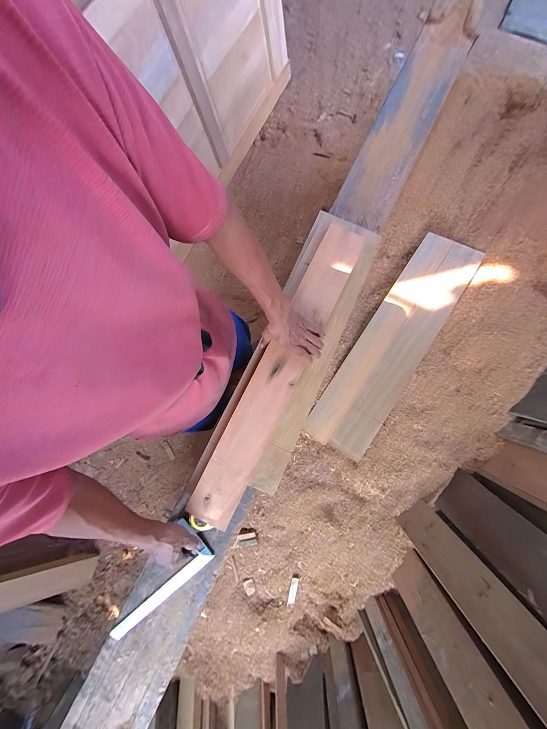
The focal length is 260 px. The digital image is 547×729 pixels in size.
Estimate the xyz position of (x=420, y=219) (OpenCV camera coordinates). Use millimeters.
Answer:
(547, -542, 987)

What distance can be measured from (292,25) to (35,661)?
3.72 metres

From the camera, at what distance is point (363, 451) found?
2.631ft

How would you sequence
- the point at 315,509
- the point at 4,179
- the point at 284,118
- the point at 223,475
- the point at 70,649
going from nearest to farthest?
1. the point at 4,179
2. the point at 223,475
3. the point at 315,509
4. the point at 70,649
5. the point at 284,118

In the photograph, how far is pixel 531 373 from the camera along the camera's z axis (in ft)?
2.58

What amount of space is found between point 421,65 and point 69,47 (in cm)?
129.6

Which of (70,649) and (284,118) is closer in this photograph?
(70,649)

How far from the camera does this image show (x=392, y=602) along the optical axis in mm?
790

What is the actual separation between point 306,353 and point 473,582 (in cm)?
64.7

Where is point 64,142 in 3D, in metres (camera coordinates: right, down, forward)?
(-0.137, -0.145, 0.174)

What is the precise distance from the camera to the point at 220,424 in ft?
2.19

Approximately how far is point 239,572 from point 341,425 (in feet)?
1.99

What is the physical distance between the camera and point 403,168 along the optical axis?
0.84 metres

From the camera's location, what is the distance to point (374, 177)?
2.766 ft

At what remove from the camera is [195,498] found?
0.60 m

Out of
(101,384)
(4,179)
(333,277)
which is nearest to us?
(4,179)

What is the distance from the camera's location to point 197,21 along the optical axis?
3.546 feet

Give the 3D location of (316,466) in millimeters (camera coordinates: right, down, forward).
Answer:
(140, 331, 857)

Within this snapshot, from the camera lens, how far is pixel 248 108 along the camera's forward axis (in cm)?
142.7

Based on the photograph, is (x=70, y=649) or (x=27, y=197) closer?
(x=27, y=197)

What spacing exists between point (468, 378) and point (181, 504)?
94.0cm

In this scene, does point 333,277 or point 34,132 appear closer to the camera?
point 34,132

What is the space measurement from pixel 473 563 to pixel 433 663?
24.5cm
